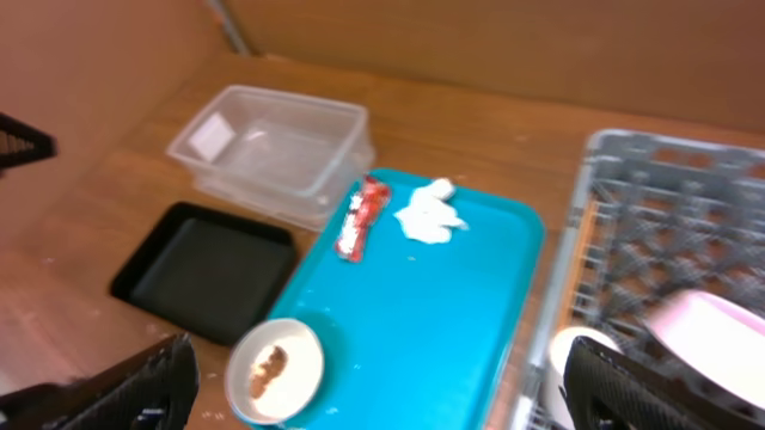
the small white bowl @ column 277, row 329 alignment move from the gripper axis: Left by 133 mm, down by 274 mm
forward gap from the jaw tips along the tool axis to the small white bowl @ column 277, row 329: 322 mm
